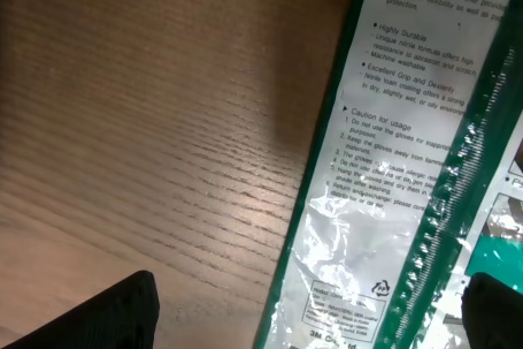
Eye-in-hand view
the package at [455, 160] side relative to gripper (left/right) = right
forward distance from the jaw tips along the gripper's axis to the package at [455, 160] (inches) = 2.5
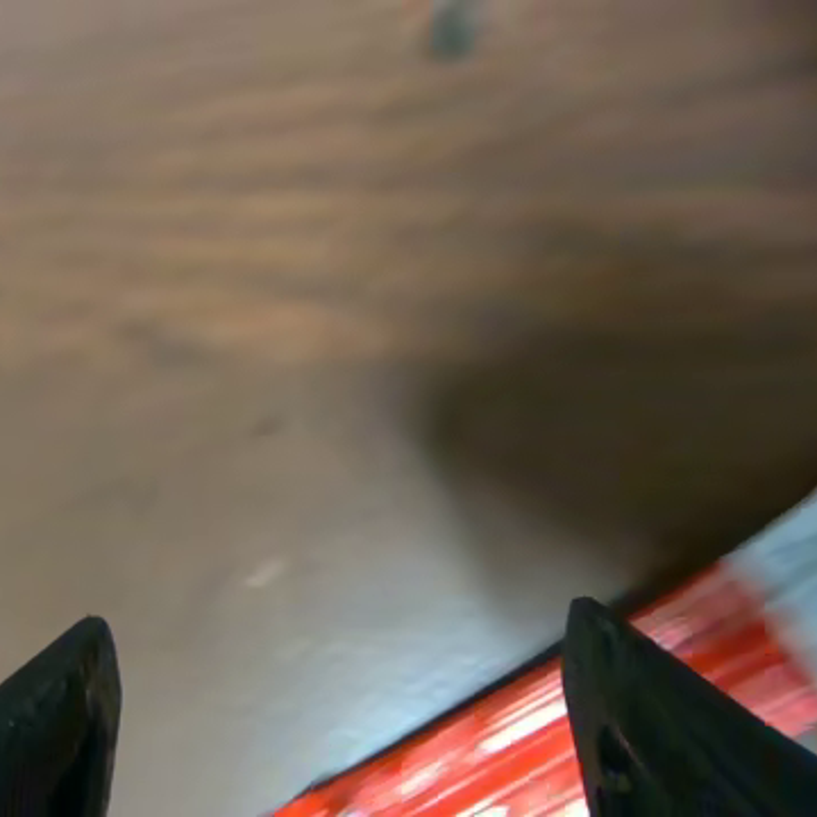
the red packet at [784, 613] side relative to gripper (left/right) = right
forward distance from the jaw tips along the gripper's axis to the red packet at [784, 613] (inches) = 1.3
